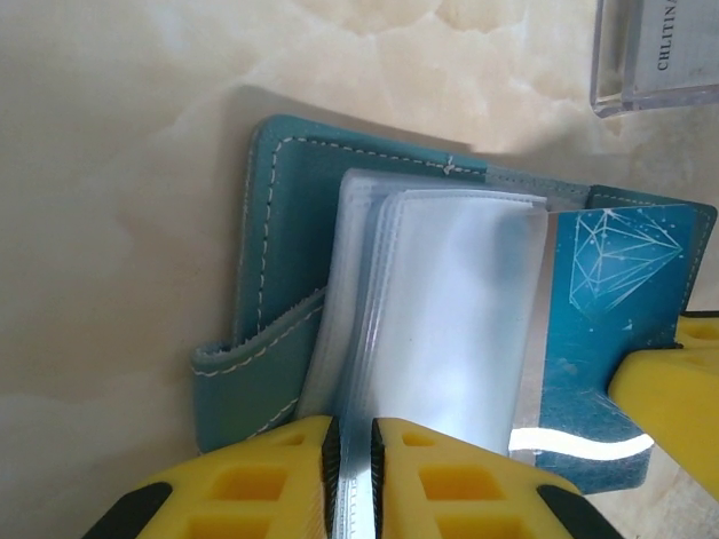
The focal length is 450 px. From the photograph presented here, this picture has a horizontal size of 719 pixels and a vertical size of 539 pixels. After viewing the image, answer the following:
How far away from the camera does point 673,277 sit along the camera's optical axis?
0.12 metres

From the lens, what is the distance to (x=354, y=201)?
0.255 ft

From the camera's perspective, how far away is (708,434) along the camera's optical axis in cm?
10.9

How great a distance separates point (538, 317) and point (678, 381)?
0.04 m

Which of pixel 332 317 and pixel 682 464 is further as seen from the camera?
pixel 682 464

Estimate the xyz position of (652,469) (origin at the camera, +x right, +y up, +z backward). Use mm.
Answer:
(163, -112, -251)

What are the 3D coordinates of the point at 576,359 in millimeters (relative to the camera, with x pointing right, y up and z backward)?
(58, -24, -121)

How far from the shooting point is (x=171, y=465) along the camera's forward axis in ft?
0.26

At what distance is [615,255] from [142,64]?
109 millimetres

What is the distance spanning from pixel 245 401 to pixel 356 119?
0.06m

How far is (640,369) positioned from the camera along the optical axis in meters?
0.12

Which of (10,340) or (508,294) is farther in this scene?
(508,294)

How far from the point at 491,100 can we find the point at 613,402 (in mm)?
92

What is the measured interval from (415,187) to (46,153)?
5.8 cm

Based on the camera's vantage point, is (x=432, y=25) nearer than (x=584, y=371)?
Yes

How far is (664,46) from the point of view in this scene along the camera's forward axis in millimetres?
122

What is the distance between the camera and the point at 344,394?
3.44 inches

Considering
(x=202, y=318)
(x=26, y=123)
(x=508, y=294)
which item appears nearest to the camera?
(x=26, y=123)

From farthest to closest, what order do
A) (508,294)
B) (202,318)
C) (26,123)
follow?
1. (508,294)
2. (202,318)
3. (26,123)

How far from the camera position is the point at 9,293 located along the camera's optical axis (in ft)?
0.20

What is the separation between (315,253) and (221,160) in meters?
0.02

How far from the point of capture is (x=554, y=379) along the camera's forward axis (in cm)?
12.1

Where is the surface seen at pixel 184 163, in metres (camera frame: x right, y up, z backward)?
(-0.027, 0.017, -0.070)
